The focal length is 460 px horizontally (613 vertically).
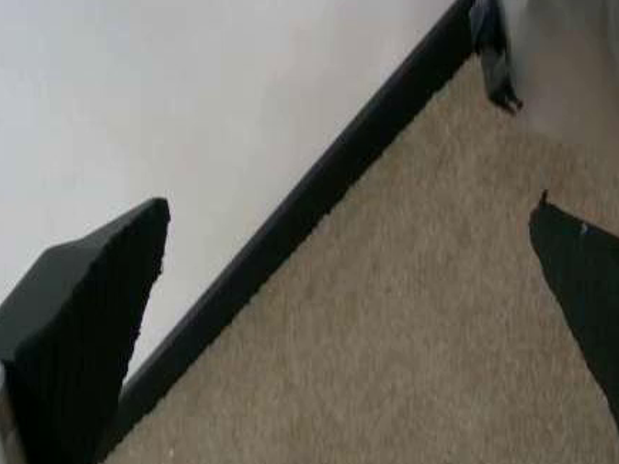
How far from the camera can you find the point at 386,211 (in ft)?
1.571

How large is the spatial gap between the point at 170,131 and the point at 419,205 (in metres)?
0.245

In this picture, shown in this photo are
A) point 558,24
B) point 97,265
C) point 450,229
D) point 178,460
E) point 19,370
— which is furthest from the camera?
point 178,460

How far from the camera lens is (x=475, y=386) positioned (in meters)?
0.363

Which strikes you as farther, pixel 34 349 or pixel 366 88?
pixel 366 88

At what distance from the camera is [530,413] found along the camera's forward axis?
0.333 metres

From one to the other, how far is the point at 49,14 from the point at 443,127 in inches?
14.17

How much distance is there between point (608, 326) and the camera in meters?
0.096

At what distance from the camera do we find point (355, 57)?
1.467 ft

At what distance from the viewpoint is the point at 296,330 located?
501 mm

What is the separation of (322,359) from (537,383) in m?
0.200

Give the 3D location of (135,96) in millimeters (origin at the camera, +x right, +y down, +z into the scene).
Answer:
(-152, -89, 404)

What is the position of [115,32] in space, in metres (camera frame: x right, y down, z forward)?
(-0.157, -0.122, 0.372)

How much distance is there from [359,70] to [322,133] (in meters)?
0.061

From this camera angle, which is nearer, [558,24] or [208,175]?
[558,24]

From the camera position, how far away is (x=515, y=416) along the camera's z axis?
33.8cm

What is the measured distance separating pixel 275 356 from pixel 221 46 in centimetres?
25.0

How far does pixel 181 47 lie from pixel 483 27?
0.914 feet

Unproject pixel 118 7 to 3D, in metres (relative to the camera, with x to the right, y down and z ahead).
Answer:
(-0.152, -0.134, 0.364)

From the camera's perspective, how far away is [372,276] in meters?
0.464

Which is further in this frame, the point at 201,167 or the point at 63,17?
the point at 201,167

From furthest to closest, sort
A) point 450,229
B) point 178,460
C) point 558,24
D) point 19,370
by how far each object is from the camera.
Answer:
point 178,460, point 450,229, point 558,24, point 19,370

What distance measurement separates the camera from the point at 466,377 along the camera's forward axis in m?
0.371
